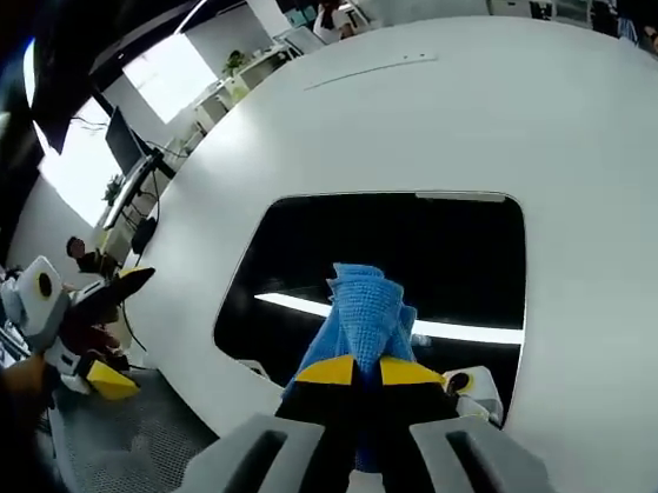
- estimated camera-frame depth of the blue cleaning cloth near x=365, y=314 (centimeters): 10.3
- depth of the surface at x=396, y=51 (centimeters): 41.8
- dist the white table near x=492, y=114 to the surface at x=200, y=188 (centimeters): 48.1
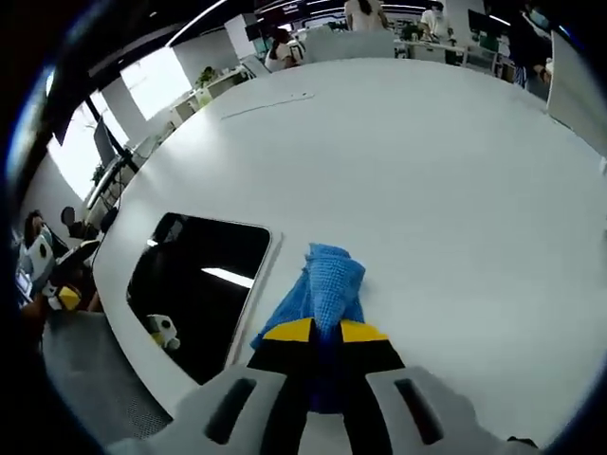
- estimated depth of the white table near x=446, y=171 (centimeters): 17.4
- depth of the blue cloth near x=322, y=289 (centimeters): 10.1
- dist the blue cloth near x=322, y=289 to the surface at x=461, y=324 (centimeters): 10.2
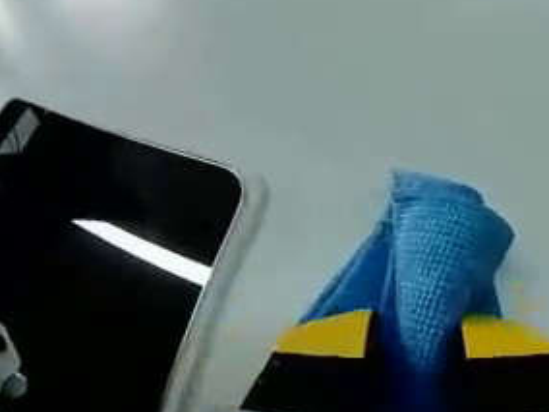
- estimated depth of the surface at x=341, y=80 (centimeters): 18.5
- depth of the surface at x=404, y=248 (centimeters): 9.7
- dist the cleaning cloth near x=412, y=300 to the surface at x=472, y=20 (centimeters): 17.4
